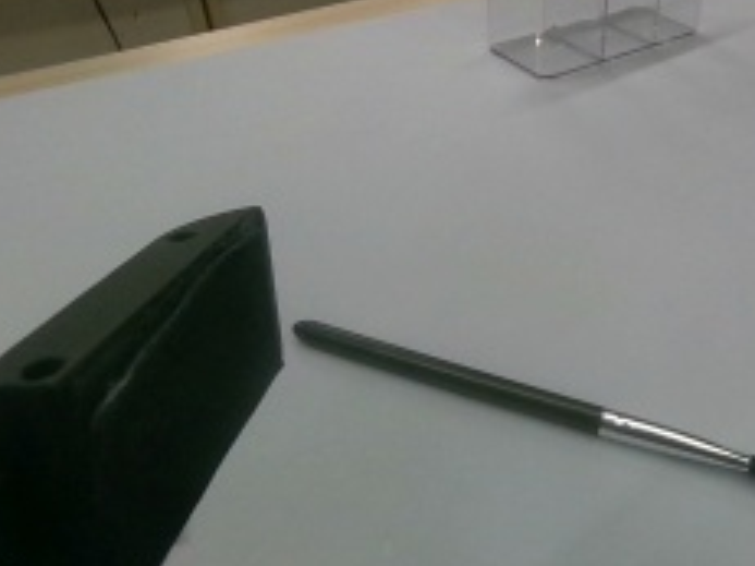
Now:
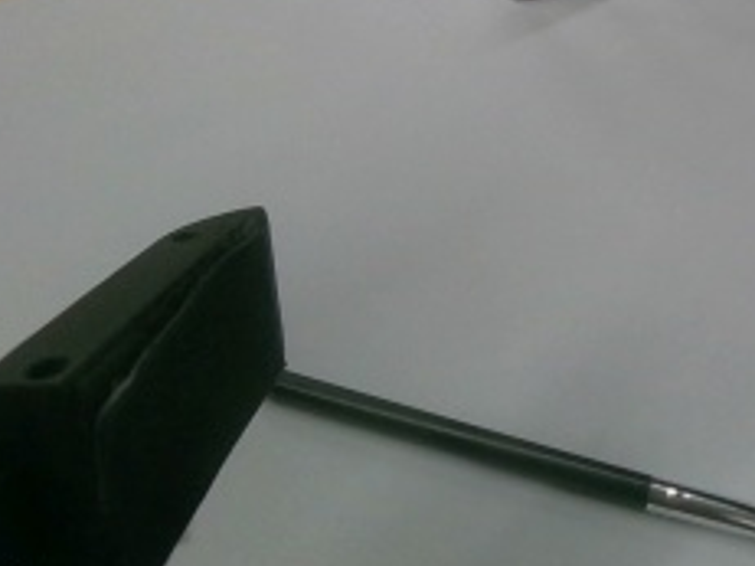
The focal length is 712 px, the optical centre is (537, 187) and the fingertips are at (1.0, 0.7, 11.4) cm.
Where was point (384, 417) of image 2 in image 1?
[393, 358]
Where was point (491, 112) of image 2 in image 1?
[508, 156]
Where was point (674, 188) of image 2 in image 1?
[659, 213]
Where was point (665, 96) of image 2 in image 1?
[658, 148]
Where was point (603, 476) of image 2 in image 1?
[563, 407]
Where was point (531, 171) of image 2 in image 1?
[536, 198]
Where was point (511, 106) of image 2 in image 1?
[525, 152]
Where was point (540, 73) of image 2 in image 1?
[553, 131]
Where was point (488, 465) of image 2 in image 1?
[473, 396]
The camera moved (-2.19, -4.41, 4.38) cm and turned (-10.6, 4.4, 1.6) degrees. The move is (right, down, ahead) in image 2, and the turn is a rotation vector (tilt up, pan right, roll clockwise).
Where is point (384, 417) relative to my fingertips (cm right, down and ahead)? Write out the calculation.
Match in image 1: (393, 358)
Lens distortion: small
With the camera's turn undone = (393, 358) rotated by (10.6, -4.4, -1.6) degrees = (343, 230)
Disparity in y = 230 − 417 = -187 px
Pixels from centre = 230 − 187 = 43 px
Depth = (focal length × move down − pixels from centre × move ahead) ÷ disparity = (712 × (-4.41) − 43 × 4.38) ÷ (-187) = (-3139.92 − 188.34) ÷ (-187) = -3328.26 ÷ (-187) = 17.8 cm
Right of the camera = (x − centre x) × depth ÷ focal length = (384 − 537) × 17.8 ÷ 712 = -3.8 cm
Down from the camera = (y − centre y) × depth ÷ focal length = (417 − 187) × 17.8 ÷ 712 = 5.8 cm
From the fingertips = (right, down, depth) − fingertips = (-3.8, 5.8, 17.8) − (1.0, 0.7, 11.4) = (-4.8, 5.1, 6.4) cm
Between the fingers? no
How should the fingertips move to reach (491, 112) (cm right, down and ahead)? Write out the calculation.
Match in image 1: (508, 156)
Lens distortion: small
With the camera's turn undone = (508, 156) rotated by (10.6, -4.4, -1.6) degrees = (449, 22)
Disparity in y = 22 − 112 = -90 px
Pixels from centre = 22 − 187 = -165 px
Depth = (focal length × move down − pixels from centre × move ahead) ÷ disparity = (712 × (-4.41) − (-165) × 4.38) ÷ (-90) = (-3139.92 − (-722.7)) ÷ (-90) = -2417.22 ÷ (-90) = 26.9 cm
Right of the camera = (x − centre x) × depth ÷ focal length = (491 − 537) × 26.9 ÷ 712 = -1.7 cm
Down from the camera = (y − centre y) × depth ÷ focal length = (112 − 187) × 26.9 ÷ 712 = -2.8 cm
From the fingertips = (right, down, depth) − fingertips = (-1.7, -2.8, 26.9) − (1.0, 0.7, 11.4) = (-2.7, -3.5, 15.5) cm
Between the fingers? no
